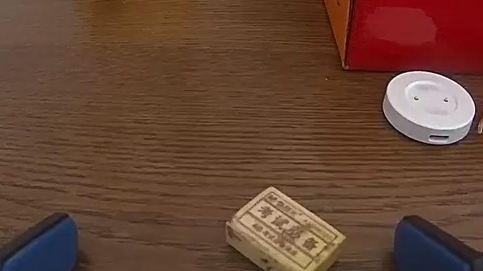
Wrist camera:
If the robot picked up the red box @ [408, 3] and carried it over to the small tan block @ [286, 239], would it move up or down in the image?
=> down
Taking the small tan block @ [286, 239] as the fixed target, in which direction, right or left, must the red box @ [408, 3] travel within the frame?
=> left
